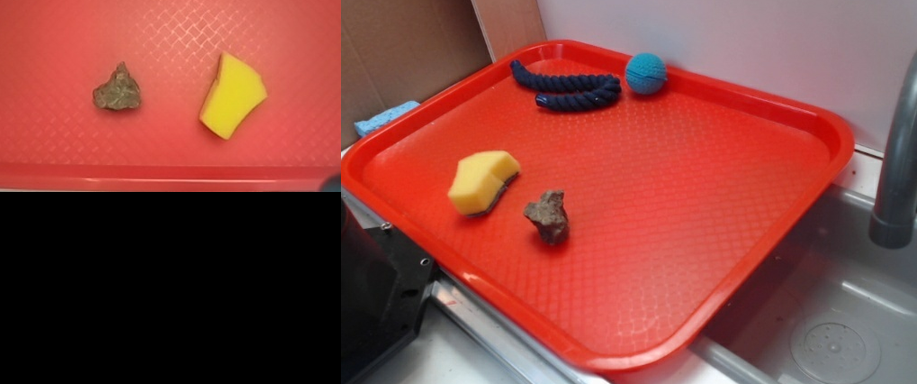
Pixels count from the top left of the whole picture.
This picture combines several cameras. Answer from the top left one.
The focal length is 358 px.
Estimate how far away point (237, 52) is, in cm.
29.3
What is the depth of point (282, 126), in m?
0.29
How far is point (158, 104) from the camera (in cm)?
29.0
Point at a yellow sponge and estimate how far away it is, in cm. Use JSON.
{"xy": [231, 96], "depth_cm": 26.2}
